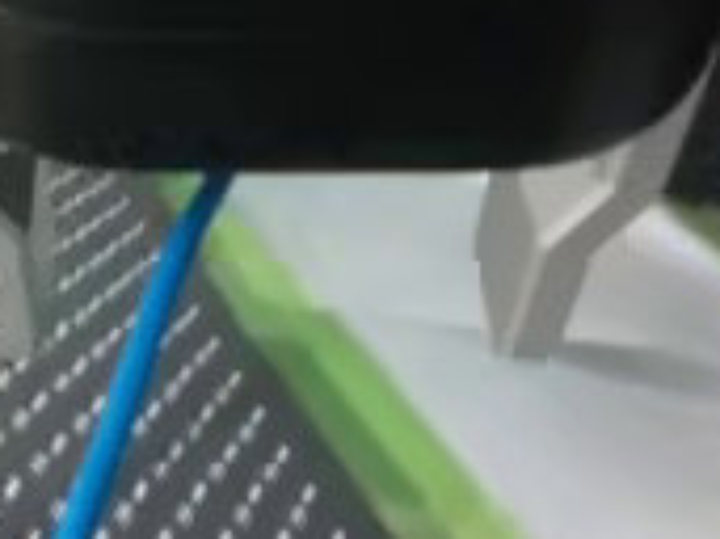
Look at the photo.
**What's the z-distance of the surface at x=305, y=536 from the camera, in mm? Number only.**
384

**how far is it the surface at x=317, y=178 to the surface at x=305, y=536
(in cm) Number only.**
30.4

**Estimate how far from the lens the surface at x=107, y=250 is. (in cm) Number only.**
48.8

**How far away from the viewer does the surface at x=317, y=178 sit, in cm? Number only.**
66.0

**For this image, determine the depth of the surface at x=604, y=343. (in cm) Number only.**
62.5

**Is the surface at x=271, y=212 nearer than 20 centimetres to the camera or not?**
no

